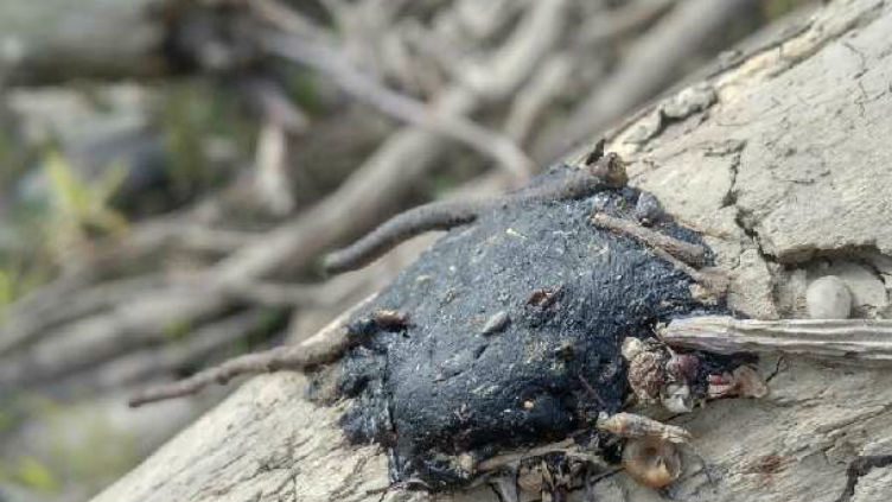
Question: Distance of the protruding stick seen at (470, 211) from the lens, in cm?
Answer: approx. 18.4 cm

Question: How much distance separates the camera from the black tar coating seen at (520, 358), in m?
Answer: approx. 0.165 m

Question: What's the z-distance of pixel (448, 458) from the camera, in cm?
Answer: approx. 16.9 cm

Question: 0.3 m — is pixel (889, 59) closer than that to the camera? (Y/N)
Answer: Y

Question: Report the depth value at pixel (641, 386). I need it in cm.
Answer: approx. 16.4 cm

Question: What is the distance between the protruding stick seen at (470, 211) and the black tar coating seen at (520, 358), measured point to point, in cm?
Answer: approx. 2.5 cm

